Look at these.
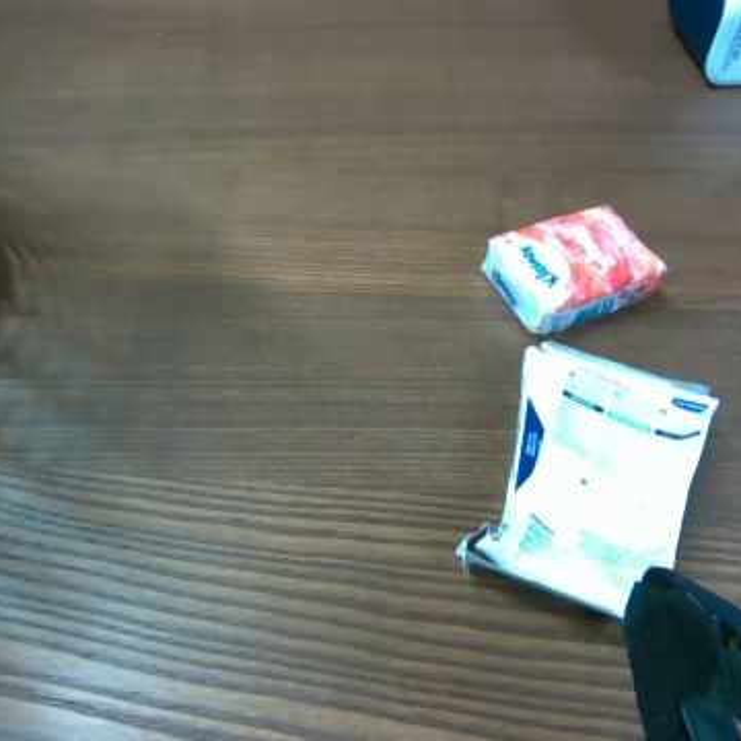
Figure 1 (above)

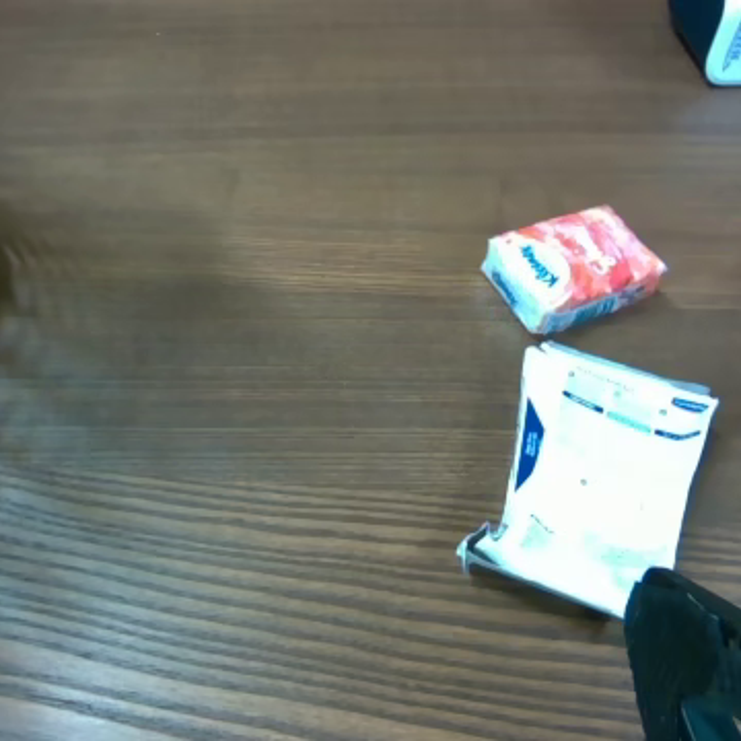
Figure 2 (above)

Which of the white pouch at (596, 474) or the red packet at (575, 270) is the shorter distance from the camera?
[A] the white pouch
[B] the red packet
A
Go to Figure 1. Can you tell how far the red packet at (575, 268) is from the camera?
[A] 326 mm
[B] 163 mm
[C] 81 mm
A
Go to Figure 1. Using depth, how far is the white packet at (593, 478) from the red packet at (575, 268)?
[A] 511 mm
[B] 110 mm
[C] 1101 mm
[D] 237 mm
B
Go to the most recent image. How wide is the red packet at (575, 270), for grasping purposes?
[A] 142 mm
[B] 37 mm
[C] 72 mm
C
